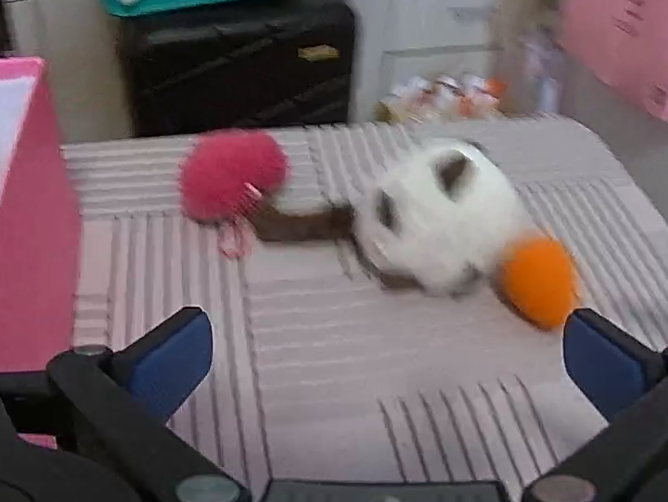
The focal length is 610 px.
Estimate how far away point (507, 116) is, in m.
1.28
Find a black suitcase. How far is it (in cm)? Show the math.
Location: (272, 59)
Endpoints: (126, 88), (356, 40)
Span in pixels = sqrt((356 - 126)^2 + (88 - 40)^2) = 235 px
Physical span ≈ 34.4 cm
Distance = focal length * physical span / span in pixels = 610 * 34.4 / 235 = 89.3 cm
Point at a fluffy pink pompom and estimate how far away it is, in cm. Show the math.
Location: (222, 169)
Endpoints: (179, 179), (286, 170)
Span in pixels = sqrt((286 - 179)^2 + (179 - 170)^2) = 107 px
Physical span ≈ 6.2 cm
Distance = focal length * physical span / span in pixels = 610 * 6.2 / 107 = 35.3 cm
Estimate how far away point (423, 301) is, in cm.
31.9
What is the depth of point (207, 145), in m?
0.33
